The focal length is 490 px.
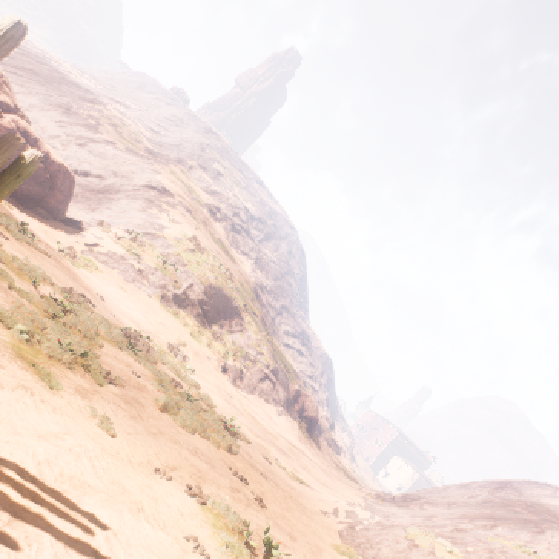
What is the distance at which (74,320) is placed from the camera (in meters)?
15.4

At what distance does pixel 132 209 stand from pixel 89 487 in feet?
120

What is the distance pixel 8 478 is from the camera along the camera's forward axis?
6.16m

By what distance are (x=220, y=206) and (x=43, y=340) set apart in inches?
2170

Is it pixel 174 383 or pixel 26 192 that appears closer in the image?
pixel 174 383

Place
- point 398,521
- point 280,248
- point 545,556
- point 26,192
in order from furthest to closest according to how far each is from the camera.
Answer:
point 280,248, point 26,192, point 398,521, point 545,556

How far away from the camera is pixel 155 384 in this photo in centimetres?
1653

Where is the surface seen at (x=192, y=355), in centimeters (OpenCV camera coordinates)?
(-483, 450, 2872)

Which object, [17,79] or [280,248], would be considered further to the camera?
[280,248]

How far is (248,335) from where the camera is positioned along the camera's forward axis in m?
41.3

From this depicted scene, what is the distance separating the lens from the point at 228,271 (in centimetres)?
4441

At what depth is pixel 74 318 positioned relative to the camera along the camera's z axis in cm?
1574

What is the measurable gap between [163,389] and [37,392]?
25.1ft

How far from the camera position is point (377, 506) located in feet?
101

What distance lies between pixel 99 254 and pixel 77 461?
2333 cm

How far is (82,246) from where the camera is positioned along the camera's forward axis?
2915cm

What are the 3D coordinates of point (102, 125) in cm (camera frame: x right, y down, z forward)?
(-1908, -1655, 5980)

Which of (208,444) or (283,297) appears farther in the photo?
(283,297)

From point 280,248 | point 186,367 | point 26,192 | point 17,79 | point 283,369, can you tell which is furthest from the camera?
point 280,248

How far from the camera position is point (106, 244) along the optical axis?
3114cm

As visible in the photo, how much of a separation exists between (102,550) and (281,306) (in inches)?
2446

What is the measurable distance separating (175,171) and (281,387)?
30371mm

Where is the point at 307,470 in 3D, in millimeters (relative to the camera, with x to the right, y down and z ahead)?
(1735, 11480, 28246)
